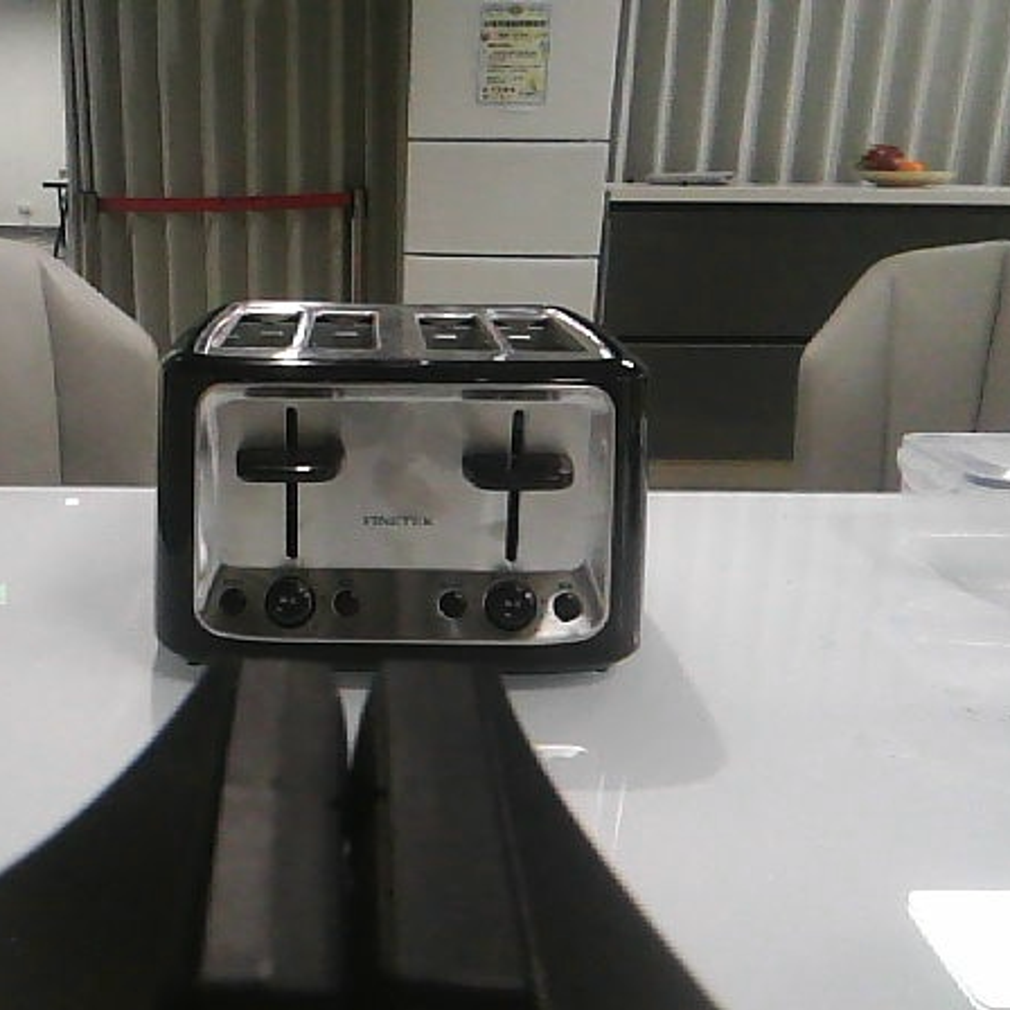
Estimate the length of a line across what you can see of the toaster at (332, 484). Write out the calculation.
Physical size: about 25.1 cm
Edge pixels: (159, 482), (646, 490)
Apparent size = sqrt((646 - 159)^2 + (490 - 482)^2) = 487 px
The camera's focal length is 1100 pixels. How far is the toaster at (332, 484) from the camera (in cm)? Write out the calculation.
Depth = focal length * physical size / apparent size = 1100 * 25.1 / 487 = 56.7 cm
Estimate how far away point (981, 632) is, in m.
0.675
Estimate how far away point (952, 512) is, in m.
0.750
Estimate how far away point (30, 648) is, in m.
0.632
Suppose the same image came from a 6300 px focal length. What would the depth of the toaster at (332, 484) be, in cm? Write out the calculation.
Depth = focal length * physical size / apparent size = 6300 * 25.1 / 487 = 324.7 cm
